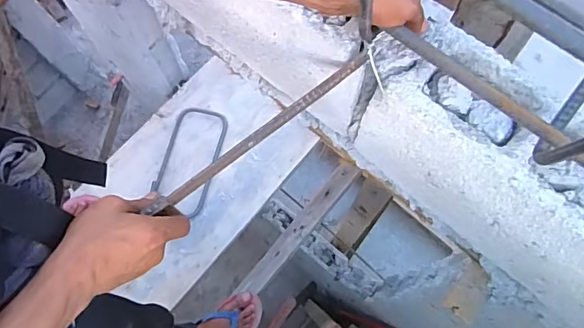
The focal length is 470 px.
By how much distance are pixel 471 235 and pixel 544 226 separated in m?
0.140

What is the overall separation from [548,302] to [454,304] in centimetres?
14.1

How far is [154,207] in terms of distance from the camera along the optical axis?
0.424m

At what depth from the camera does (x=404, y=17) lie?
37.1 cm

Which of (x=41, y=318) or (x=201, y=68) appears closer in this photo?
(x=41, y=318)

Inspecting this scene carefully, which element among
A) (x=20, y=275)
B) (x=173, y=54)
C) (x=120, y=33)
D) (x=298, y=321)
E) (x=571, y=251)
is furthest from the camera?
(x=298, y=321)

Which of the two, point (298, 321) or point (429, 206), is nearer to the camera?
point (429, 206)

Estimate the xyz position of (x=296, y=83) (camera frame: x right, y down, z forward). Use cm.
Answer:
(0.5, -9.8, 56.8)

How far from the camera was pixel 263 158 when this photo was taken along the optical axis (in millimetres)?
1283

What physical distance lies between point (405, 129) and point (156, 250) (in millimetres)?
258

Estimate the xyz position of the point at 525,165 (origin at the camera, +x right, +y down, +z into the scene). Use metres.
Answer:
(0.196, 0.001, 0.393)

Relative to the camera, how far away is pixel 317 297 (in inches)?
107.60

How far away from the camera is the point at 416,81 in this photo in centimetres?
42.3

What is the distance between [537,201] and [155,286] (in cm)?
97.9

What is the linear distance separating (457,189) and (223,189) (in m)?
0.837

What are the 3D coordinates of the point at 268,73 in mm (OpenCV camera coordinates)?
(-31, -120, 619)

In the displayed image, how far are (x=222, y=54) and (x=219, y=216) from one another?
60.9 centimetres

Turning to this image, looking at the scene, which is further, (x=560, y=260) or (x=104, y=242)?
(x=560, y=260)

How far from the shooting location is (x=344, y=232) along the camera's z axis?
7.038ft

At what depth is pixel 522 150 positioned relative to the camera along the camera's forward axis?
39.7 centimetres

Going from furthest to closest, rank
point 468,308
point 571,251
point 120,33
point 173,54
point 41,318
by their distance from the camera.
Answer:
point 173,54
point 120,33
point 468,308
point 571,251
point 41,318

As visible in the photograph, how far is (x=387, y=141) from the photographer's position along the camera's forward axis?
0.510 metres

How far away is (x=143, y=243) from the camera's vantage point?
15.60 inches
